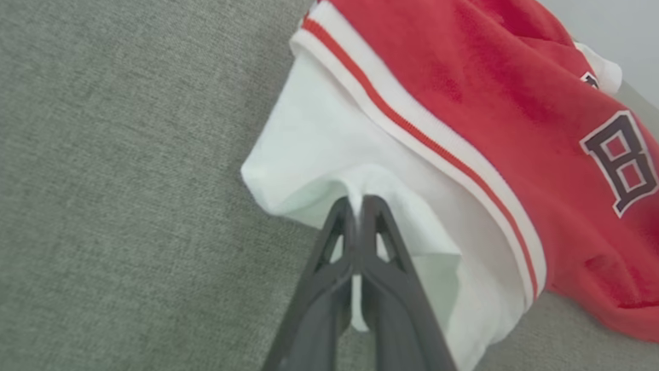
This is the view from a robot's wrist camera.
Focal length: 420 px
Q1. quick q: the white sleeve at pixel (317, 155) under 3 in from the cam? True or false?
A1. False.

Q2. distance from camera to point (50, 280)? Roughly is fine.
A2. Approx. 5 in.

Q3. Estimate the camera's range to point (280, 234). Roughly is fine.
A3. Approx. 6 in.

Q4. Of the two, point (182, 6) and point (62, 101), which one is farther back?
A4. Point (182, 6).

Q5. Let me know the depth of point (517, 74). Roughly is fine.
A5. Approx. 7 in.

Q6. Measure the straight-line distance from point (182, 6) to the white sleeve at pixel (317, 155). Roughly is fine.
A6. Approx. 3 in.

